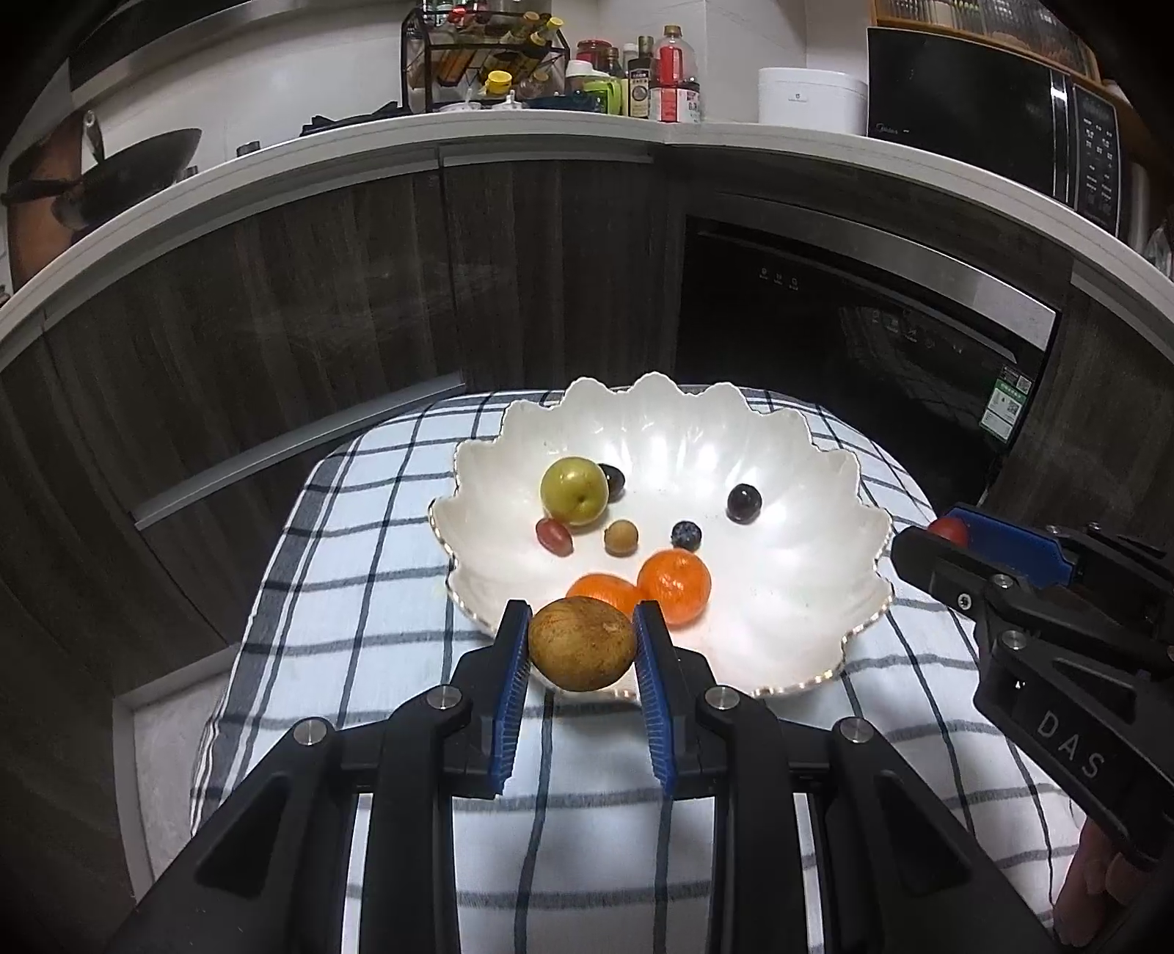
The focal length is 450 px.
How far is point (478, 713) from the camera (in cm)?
7.4
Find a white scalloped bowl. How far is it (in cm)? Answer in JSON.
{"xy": [797, 581], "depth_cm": 27.7}
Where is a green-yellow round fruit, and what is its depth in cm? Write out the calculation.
Pixel: (572, 488)
Endpoints: (574, 456), (574, 526)
Span in the image = 526 - 456 = 70 px
Real span ≈ 4.8 cm
Depth = focal length × real span / span in the image = 450 × 4.8 / 70 = 30.9 cm
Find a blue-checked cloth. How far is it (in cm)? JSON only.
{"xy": [580, 859], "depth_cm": 16.4}
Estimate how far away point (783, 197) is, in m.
0.485
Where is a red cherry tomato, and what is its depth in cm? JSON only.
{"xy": [947, 528], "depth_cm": 11.9}
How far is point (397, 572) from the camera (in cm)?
29.9
